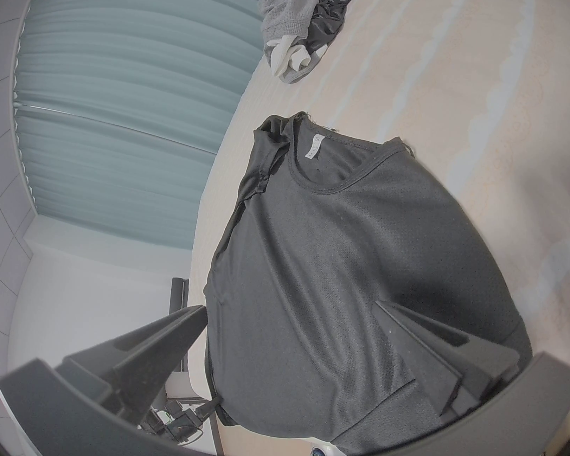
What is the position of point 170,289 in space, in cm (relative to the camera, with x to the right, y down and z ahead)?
(-165.2, 90.4, 231.9)

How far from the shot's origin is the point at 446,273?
77 millimetres

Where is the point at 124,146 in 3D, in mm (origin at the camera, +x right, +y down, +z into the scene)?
(-1502, -731, 1250)

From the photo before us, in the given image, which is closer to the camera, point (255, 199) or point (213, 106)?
point (255, 199)

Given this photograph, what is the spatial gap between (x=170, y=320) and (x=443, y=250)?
5.57 inches

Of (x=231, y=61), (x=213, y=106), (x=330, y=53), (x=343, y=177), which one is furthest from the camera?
(x=213, y=106)

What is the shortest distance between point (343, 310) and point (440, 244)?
0.280ft

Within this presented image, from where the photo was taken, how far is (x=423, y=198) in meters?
0.10

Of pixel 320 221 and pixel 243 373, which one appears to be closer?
pixel 320 221

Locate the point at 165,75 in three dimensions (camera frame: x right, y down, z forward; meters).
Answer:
(-0.921, -1.145, 0.944)

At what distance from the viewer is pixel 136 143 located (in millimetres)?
1269

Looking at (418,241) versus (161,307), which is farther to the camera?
(161,307)

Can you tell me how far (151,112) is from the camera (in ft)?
3.69

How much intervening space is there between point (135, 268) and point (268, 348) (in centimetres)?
268.5

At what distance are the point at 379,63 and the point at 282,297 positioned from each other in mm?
276

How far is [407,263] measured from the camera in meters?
0.10

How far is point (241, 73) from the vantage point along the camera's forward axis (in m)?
1.10

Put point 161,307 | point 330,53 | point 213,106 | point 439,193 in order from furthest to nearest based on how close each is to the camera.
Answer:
point 161,307
point 213,106
point 330,53
point 439,193

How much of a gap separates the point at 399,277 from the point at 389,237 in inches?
1.09

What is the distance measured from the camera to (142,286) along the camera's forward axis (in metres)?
2.11

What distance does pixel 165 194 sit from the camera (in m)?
1.79

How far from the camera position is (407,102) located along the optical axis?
0.361ft

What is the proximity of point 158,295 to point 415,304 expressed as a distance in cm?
294.2
